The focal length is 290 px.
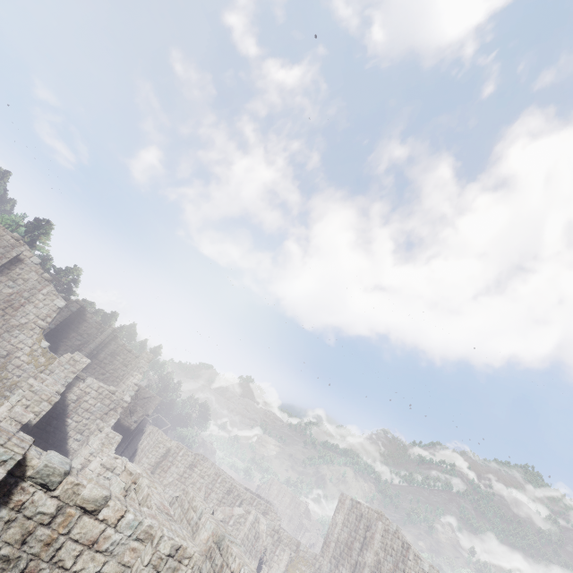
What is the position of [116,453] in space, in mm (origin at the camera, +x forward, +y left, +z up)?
(35031, 20745, -20417)

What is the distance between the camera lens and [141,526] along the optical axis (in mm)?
7176

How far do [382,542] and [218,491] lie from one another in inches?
633

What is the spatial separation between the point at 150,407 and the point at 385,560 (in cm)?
3321

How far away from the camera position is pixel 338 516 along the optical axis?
30.8m

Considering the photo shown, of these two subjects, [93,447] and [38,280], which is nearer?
[93,447]

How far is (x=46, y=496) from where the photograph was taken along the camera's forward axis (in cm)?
636

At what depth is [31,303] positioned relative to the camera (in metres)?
22.1

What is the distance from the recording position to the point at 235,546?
37.3ft

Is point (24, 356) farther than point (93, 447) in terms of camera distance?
Yes

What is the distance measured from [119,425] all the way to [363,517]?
101 ft

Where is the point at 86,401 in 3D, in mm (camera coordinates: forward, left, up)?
(22766, 15900, -9142)

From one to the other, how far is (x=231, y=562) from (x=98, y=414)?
1821cm

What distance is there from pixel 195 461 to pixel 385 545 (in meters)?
19.1

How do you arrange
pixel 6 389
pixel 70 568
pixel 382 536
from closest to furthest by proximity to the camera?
1. pixel 70 568
2. pixel 6 389
3. pixel 382 536

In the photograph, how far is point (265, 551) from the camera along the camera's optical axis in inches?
1034

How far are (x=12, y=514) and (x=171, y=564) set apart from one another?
374 cm

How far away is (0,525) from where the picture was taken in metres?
5.91

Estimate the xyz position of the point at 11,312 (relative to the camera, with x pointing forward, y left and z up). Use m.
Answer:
(21.31, 20.48, -1.96)

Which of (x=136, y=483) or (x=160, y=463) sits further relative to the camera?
(x=160, y=463)

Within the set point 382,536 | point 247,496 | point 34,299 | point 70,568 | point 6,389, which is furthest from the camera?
point 247,496

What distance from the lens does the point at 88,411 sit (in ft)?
74.5

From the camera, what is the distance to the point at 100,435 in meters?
19.1
